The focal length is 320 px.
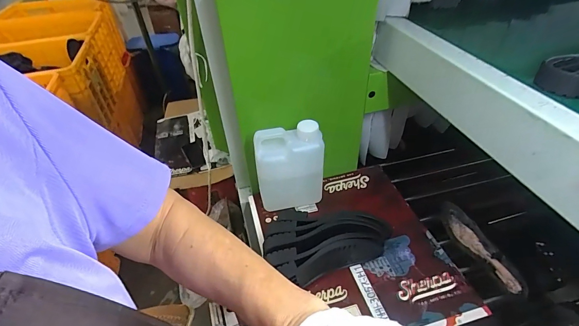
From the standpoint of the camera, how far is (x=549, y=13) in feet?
2.147

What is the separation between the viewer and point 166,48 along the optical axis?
8.358ft

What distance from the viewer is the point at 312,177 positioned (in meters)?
0.612

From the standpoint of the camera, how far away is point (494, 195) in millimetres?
740

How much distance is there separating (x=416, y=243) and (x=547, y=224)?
9.59 inches

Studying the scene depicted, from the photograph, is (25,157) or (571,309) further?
(571,309)

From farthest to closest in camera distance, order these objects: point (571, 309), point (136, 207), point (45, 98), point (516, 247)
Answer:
point (516, 247) > point (571, 309) > point (136, 207) > point (45, 98)

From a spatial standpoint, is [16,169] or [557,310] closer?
[16,169]

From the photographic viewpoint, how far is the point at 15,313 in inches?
5.38

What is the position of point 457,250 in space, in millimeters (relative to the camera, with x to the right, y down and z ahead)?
(347, 182, 652)

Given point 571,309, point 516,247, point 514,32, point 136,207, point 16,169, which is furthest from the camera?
point 514,32

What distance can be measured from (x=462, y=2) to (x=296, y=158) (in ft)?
1.466

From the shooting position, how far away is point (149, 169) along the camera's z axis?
27.7 centimetres

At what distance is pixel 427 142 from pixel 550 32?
1.136 ft

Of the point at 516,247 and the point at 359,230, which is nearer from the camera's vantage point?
the point at 359,230

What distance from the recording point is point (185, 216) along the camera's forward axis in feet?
1.054

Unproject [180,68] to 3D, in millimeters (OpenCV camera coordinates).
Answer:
(-877, -757, 2528)

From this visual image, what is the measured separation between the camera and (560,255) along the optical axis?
0.557 meters

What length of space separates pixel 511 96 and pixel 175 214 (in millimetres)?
390

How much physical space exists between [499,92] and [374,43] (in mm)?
294

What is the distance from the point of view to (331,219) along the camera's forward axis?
575 millimetres

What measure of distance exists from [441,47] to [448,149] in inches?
18.05

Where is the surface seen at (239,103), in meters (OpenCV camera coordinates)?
(-0.129, -0.152, 0.807)
